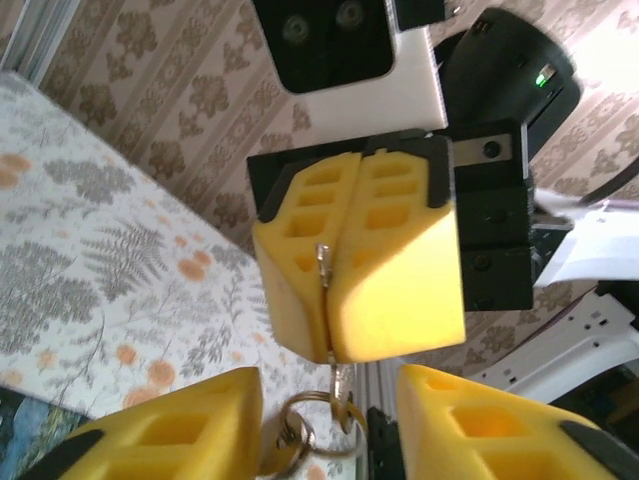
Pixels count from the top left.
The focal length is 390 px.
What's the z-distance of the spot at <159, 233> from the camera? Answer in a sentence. From the viewpoint of this photo, the spot at <159, 233> is 54.6 cm away.
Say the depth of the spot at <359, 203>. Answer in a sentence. The z-distance from the camera to the spot at <359, 203> is 9.6 cm.
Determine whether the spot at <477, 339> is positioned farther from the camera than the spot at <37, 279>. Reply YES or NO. YES
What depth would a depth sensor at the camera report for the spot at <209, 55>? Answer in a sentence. Judging by eye, the spot at <209, 55> is 61.2 cm from the camera.
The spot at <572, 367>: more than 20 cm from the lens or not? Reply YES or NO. YES
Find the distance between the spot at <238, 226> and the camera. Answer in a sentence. The spot at <238, 226> appears at a camera distance of 71.8 cm.
